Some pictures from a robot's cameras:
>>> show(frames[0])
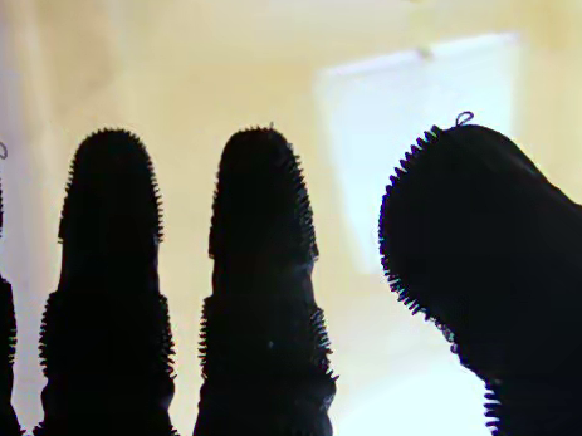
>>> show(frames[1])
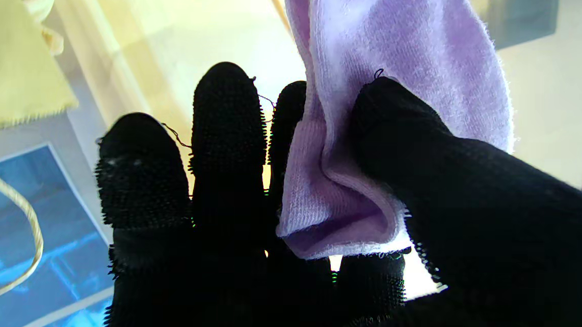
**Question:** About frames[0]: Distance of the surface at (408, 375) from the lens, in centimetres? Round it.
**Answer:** 71 centimeters.

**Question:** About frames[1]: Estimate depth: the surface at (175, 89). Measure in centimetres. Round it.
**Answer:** 42 centimeters.

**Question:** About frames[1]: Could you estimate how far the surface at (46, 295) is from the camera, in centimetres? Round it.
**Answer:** 36 centimeters.

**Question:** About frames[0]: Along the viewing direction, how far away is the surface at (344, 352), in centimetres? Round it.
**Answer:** 66 centimeters.

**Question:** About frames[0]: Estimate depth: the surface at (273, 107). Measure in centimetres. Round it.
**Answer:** 53 centimeters.

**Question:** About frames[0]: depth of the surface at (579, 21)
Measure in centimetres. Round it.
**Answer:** 72 centimeters.

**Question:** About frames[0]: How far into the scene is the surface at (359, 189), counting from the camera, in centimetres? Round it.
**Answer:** 61 centimeters.

